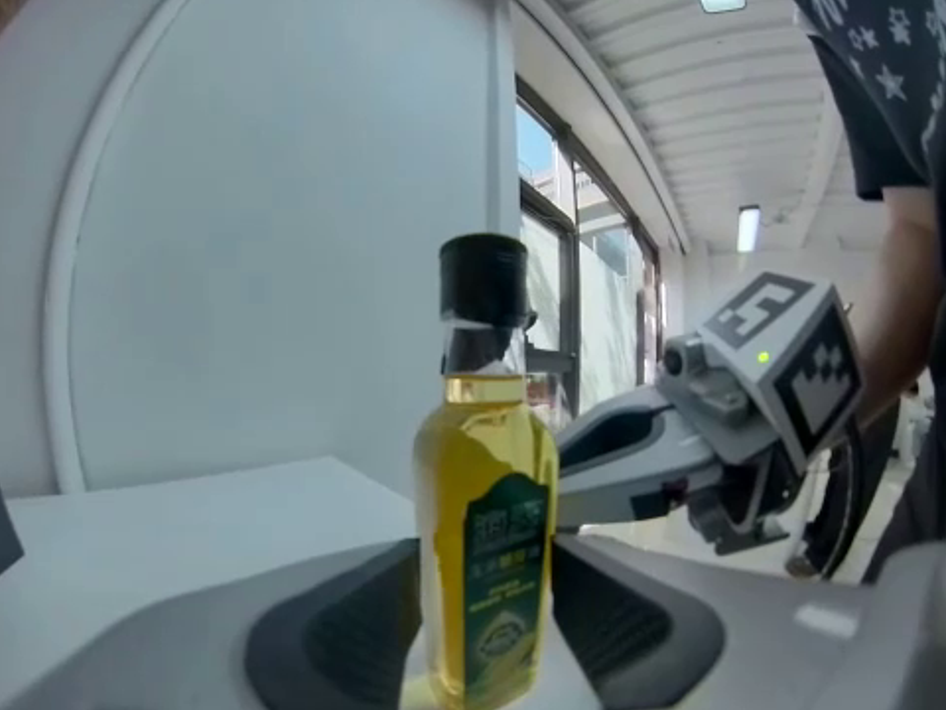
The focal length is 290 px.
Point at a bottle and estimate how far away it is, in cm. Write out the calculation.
Position in the image: (485, 456)
Edge pixels: (414, 478), (556, 478)
Size in pixels = 556 − 414 = 142 px
True size ≈ 5.4 cm
Distance = focal length × true size ÷ size in pixels = 290 × 5.4 ÷ 142 = 11.0 cm
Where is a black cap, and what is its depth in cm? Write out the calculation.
Position in the image: (481, 267)
Edge pixels: (442, 280), (525, 280)
Size in pixels = 525 − 442 = 83 px
True size ≈ 3.1 cm
Distance = focal length × true size ÷ size in pixels = 290 × 3.1 ÷ 83 = 10.8 cm
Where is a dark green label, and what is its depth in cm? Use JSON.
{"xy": [507, 523], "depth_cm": 10.4}
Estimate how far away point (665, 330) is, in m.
3.11
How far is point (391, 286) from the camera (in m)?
0.58
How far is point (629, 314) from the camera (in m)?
2.50
